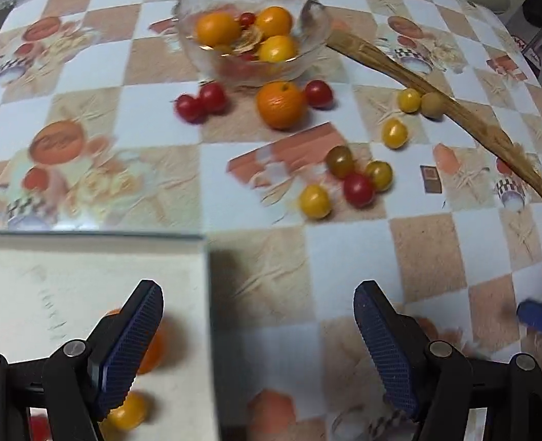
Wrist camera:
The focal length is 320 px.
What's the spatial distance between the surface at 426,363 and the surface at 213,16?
~26.7 cm.
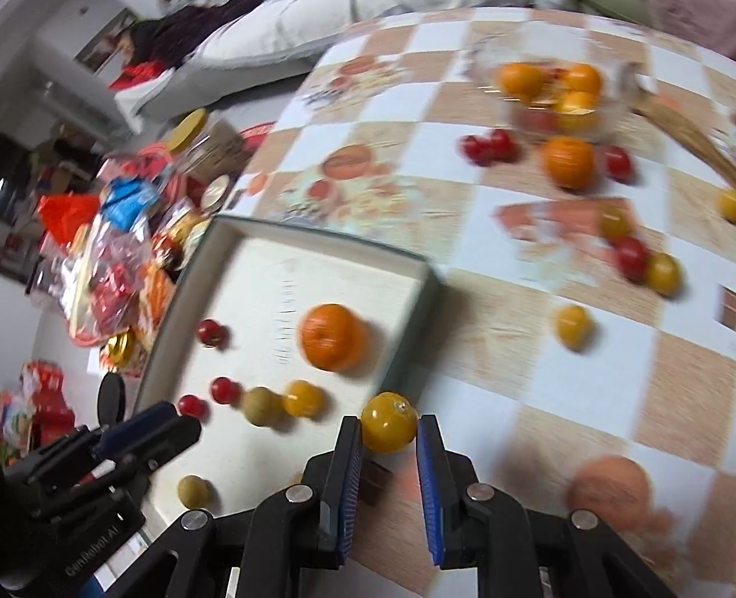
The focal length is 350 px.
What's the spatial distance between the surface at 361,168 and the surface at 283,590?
~27.8 cm.
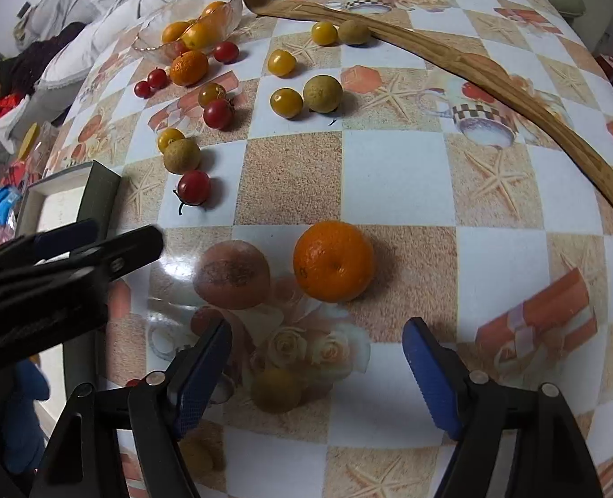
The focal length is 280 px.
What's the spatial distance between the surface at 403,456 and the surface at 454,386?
~9.1 cm.
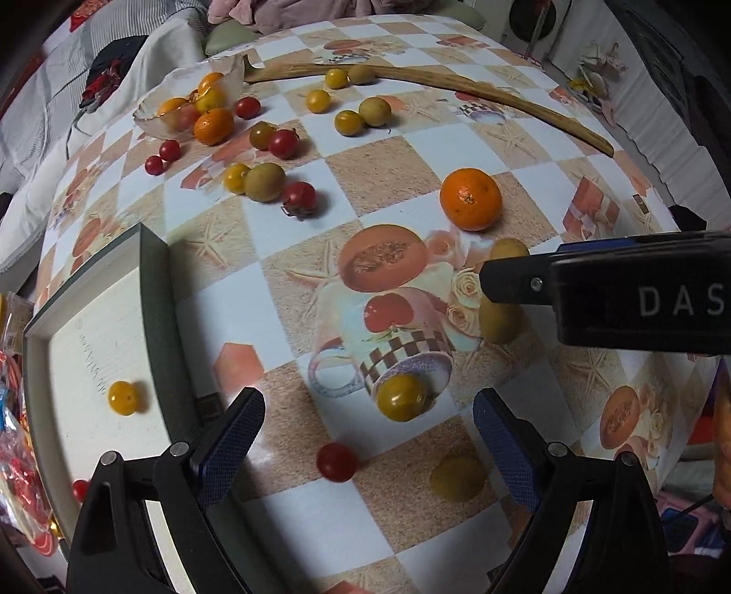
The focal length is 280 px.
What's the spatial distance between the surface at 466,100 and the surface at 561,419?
~29.1 cm.
